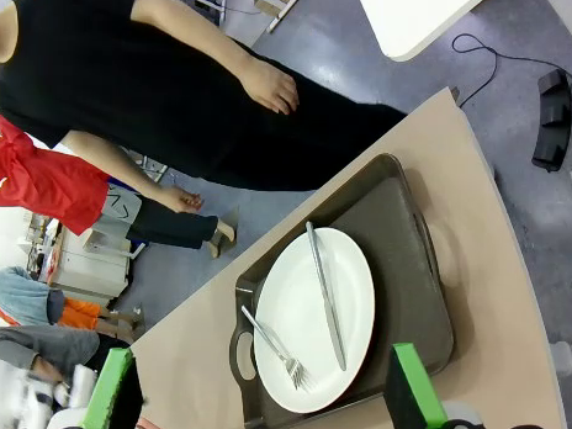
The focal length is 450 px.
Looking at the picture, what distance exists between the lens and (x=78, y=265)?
4218mm

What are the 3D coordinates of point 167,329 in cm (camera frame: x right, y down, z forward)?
(-29.5, 28.4, 106.1)

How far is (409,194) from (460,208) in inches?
2.52

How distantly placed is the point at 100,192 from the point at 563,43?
7.917 ft

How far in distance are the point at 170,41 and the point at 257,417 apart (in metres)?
0.701

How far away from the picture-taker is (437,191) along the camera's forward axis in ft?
1.710

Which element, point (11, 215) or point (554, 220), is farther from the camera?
point (11, 215)

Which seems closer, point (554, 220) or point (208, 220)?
point (554, 220)

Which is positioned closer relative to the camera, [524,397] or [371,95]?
[524,397]

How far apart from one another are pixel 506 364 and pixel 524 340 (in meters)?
0.030

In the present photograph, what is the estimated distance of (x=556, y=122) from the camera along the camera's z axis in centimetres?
121.7

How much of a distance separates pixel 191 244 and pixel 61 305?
1.576 meters

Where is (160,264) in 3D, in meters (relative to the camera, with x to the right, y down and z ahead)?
(-1.098, 0.432, 3.822)

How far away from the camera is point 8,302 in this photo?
3.168 meters

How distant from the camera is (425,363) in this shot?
1.486 feet

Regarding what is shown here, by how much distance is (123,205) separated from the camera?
8.224 feet

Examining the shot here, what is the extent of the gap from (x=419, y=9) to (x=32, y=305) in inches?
143.01

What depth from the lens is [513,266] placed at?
408 mm

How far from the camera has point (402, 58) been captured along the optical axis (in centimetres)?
65.6

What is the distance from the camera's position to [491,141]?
1.460 meters

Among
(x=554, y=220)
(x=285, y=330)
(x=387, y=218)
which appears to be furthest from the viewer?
(x=554, y=220)

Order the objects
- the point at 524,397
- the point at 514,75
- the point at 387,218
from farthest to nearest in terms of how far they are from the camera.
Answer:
the point at 514,75 → the point at 387,218 → the point at 524,397

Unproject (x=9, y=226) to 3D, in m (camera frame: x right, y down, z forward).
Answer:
(-3.455, 0.103, 4.880)
